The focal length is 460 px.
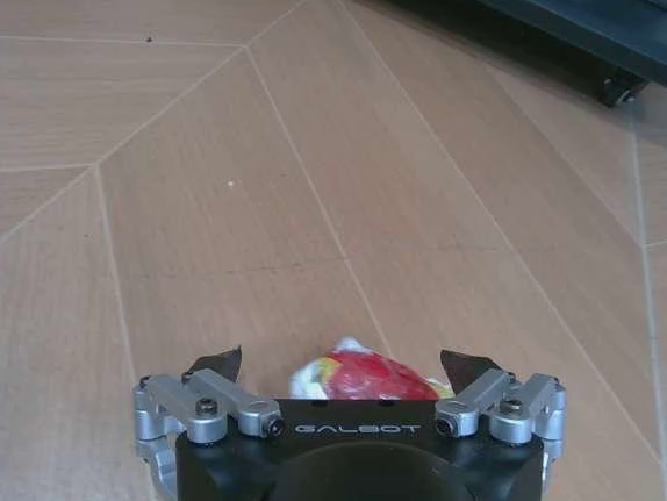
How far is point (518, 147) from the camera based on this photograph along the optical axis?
1.441ft

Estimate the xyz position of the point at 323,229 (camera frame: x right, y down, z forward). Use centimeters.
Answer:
(-0.7, -1.4, 30.9)

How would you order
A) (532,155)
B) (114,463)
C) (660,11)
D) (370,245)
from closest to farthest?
(114,463) → (370,245) → (532,155) → (660,11)

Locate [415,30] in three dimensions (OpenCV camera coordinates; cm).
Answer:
(9.3, -25.2, 52.3)

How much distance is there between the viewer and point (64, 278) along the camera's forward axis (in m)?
0.237

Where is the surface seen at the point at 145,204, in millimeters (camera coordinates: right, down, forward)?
(-117, -29, 279)

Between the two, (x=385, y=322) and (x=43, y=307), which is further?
(x=385, y=322)

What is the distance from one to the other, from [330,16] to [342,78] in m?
0.110

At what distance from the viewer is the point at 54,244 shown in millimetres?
246

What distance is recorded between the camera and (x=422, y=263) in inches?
12.46

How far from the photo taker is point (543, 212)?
390 millimetres

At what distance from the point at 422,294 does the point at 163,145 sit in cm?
20.4

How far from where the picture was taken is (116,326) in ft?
0.755

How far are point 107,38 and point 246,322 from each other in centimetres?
27.4

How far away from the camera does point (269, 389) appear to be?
0.769 feet

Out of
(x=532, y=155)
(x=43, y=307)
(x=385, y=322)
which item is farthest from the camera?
(x=532, y=155)

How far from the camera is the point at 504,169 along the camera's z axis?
16.22 inches

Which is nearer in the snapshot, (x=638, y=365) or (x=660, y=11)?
(x=638, y=365)

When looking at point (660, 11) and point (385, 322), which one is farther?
point (660, 11)

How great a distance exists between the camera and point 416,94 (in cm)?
44.4

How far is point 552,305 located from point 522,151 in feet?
0.568

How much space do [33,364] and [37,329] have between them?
0.059ft

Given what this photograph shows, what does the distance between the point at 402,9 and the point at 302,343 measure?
1.499 feet
